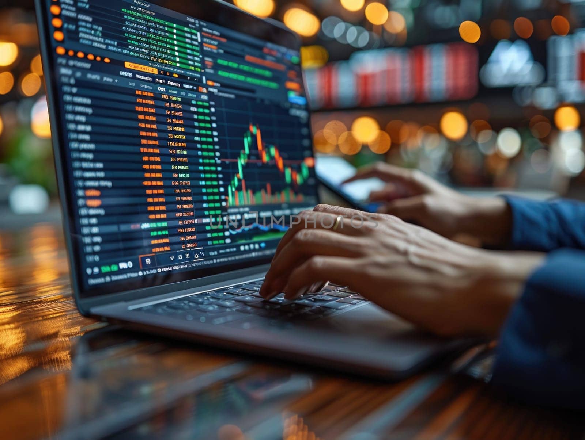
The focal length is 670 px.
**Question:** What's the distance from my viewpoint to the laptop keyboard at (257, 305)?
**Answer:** roughly 21.7 inches

